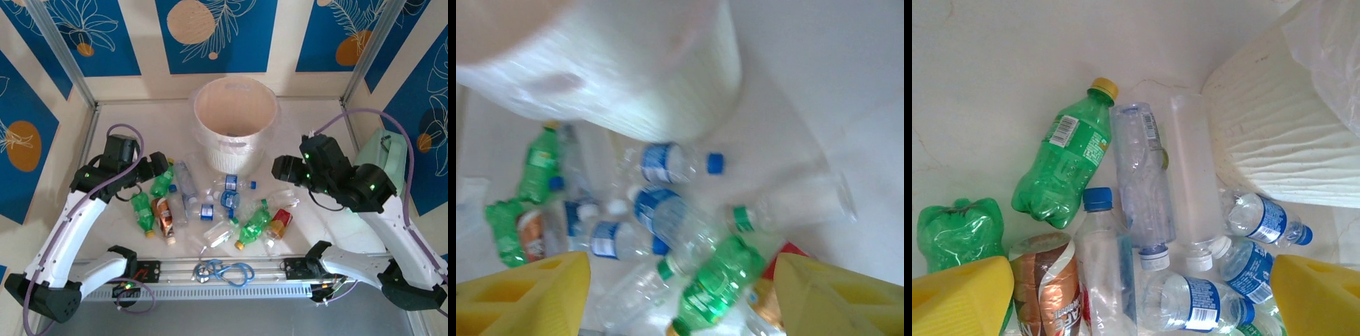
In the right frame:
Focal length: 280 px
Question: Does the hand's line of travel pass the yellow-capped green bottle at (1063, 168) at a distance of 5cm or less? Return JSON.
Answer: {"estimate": false}

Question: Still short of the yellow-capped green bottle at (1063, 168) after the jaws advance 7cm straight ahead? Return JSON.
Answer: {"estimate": true}

